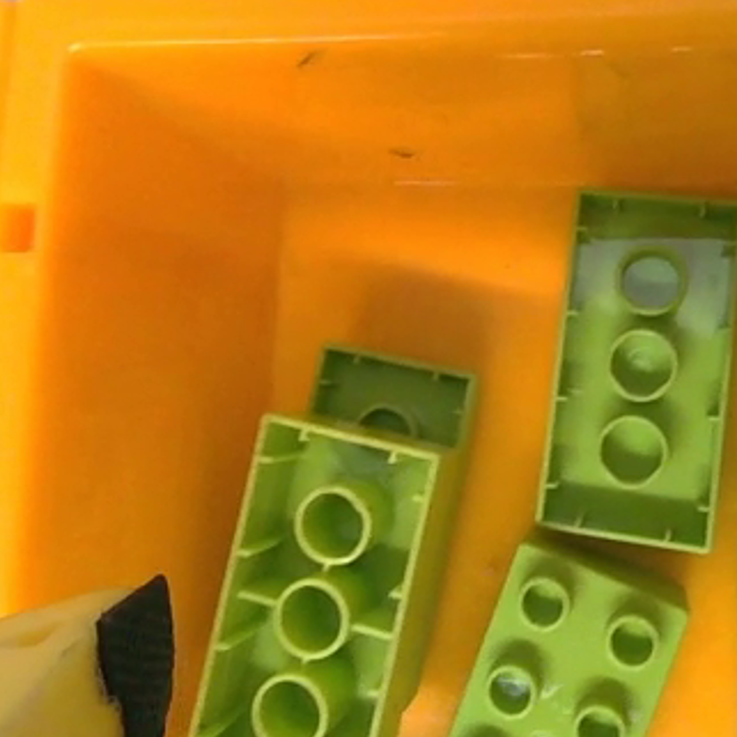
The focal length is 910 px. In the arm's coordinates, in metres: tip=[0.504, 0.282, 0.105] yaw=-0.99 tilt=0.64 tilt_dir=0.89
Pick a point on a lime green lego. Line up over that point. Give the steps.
Lime green lego: pixel (577, 655)
Where the gripper would land: (547, 547)
Offset right in the picture ≈ 0.005 m
Offset up in the picture ≈ -0.019 m
Picture right, in the arm's axes = (cos(yaw), sin(yaw)) = (cos(-0.99), sin(-0.99)) = (0.549, -0.836)
Picture up, in the arm's axes = (-sin(yaw), cos(yaw)) = (0.836, 0.549)
Move = offset right × picture right + offset up × picture up = 0.005 × (0.549, -0.836) + (-0.019) × (0.836, 0.549) = (-0.013, -0.015) m
New position = tip + move = (0.504, 0.282) + (-0.013, -0.015) = (0.491, 0.267) m
Length of the move = √((-0.013)² + (-0.015)²) = 0.01985 m
Lined up before moving (within 0.02 m)? 0.01985 < 0.02, so yes
